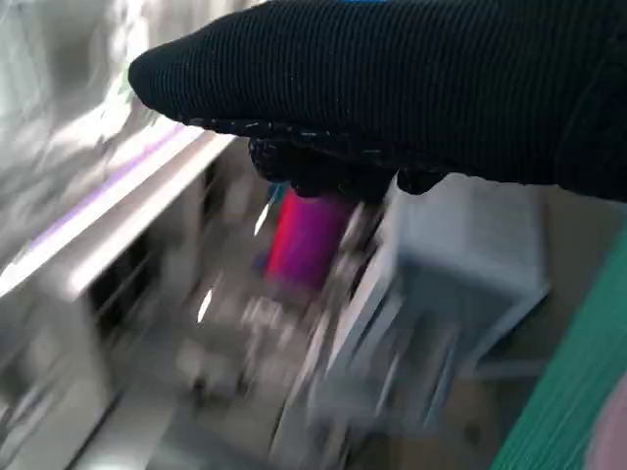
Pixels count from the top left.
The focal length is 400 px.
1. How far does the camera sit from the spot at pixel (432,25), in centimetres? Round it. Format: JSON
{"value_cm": 5}
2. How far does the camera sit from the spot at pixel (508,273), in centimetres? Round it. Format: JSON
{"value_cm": 130}
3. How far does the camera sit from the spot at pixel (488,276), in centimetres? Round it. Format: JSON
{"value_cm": 131}
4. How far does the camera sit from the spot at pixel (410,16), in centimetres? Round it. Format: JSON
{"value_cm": 6}
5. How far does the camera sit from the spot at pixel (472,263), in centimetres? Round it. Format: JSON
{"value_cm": 132}
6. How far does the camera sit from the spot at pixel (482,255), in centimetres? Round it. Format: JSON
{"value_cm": 133}
